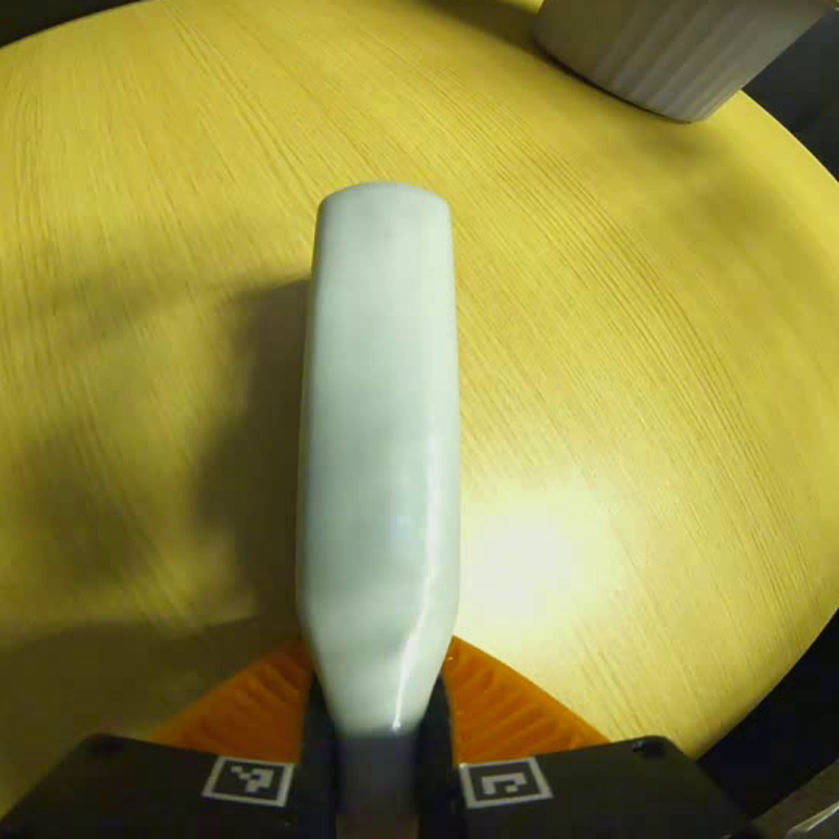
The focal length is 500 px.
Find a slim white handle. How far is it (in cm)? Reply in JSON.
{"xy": [382, 428], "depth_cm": 10.1}
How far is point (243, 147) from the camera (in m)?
0.185
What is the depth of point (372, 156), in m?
0.192
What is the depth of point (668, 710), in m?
0.147
